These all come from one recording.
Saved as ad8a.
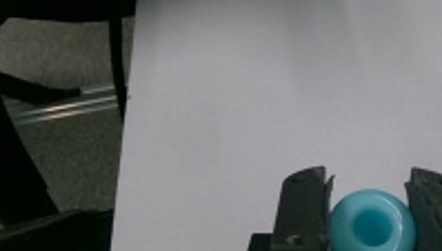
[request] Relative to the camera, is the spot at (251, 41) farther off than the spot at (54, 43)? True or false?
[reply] False
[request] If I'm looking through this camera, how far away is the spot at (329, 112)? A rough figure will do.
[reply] ~10 in
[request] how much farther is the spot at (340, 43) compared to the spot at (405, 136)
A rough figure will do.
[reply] ~2 in
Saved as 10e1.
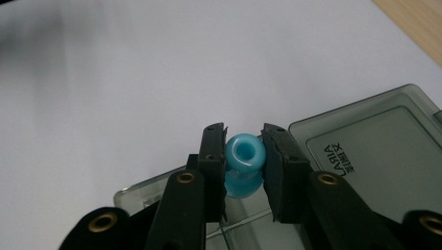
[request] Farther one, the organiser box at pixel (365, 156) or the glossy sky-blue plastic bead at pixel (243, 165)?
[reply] The organiser box
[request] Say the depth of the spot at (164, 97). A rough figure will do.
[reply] ~9 in
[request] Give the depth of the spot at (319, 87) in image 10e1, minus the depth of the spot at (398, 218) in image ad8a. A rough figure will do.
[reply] 5 in
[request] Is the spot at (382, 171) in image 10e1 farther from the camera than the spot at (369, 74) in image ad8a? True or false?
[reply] False
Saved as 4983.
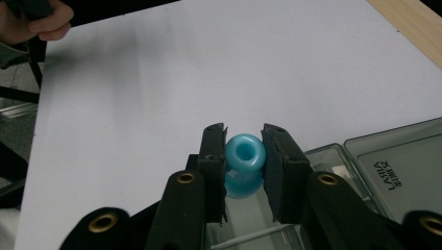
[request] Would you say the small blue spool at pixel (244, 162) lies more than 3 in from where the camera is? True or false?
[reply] True
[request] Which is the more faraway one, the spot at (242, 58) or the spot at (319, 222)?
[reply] The spot at (242, 58)
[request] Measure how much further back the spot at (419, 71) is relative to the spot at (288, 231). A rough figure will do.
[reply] ~3 in
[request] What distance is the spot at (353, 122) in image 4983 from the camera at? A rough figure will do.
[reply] ~10 in
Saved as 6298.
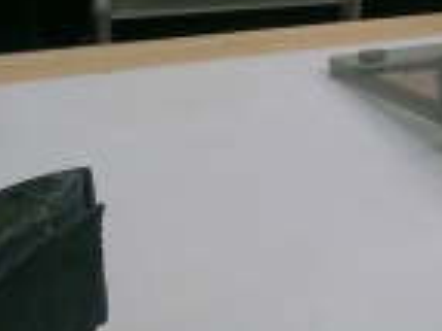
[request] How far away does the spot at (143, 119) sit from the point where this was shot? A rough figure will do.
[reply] ~16 in
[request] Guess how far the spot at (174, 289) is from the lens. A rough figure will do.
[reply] ~11 in
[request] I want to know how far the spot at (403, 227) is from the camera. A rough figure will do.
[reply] ~12 in
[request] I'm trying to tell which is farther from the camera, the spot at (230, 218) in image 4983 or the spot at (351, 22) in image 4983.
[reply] The spot at (351, 22) in image 4983
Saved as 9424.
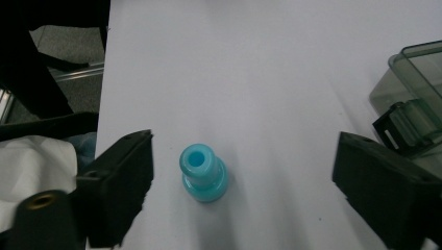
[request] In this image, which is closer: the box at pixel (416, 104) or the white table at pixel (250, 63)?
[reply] The box
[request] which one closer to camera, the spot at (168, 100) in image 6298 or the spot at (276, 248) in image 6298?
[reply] The spot at (276, 248) in image 6298
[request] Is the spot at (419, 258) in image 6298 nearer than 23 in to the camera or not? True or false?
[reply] True
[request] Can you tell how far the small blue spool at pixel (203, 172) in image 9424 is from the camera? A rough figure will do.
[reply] ~4 in
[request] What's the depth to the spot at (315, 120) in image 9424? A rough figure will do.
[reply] ~6 in
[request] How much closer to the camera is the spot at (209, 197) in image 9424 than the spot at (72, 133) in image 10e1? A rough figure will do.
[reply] 4 in
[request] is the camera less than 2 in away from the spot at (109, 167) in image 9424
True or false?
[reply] False
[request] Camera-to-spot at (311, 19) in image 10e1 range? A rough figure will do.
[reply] ~10 in
